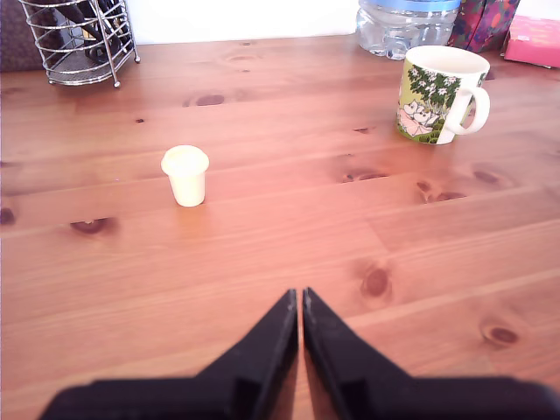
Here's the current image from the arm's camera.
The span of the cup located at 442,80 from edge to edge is 88 mm.
